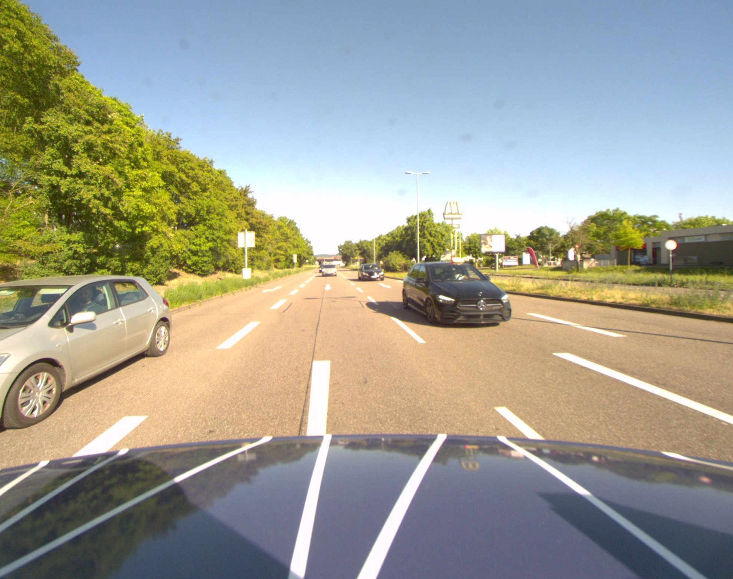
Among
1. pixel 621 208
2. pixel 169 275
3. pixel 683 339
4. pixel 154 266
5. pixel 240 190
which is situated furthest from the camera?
pixel 621 208

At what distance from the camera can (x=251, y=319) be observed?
1039 cm

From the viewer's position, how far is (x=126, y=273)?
16245 millimetres

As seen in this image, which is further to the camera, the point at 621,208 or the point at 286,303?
the point at 621,208

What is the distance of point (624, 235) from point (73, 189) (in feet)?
130

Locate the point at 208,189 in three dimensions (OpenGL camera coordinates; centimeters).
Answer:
(-1392, 867, -2761)

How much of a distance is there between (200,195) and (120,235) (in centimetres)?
1465

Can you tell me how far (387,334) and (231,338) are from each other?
144 inches

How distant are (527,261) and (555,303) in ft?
185

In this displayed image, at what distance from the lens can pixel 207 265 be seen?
2693cm

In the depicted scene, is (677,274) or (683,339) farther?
(677,274)

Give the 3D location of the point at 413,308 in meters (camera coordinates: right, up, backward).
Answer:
(1.39, -0.58, -11.15)

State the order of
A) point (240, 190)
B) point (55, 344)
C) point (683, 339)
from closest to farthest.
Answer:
point (55, 344), point (683, 339), point (240, 190)

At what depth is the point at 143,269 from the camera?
16920mm

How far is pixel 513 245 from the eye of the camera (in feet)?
211

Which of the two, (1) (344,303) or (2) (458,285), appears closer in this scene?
(2) (458,285)

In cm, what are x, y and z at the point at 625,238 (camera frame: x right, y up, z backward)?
(2216, 458, -3220)

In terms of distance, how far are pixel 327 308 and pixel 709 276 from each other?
30294 millimetres

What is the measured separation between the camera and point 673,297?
32.9ft

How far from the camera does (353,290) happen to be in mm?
20055

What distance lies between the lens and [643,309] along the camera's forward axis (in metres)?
10.5

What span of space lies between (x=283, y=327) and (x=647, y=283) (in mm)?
27662

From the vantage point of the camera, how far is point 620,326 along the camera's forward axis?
883 centimetres
